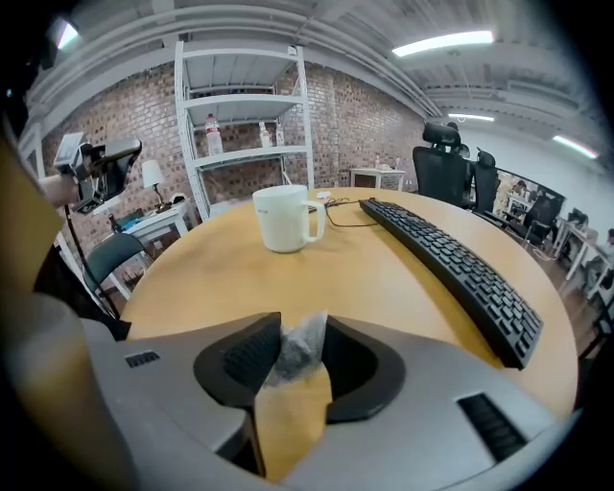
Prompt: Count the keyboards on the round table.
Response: One keyboard

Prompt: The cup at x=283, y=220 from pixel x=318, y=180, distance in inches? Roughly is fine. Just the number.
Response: 76

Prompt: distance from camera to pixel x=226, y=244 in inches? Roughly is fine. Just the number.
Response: 11

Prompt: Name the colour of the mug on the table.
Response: White

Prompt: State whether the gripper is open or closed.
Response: The gripper is partly open, with its jaws around a translucent, crumpled-looking item.

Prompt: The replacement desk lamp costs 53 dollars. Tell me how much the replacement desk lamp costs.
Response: The replacement desk lamp costs 53 dollars.

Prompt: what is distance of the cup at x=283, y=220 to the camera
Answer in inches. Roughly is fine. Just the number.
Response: 8

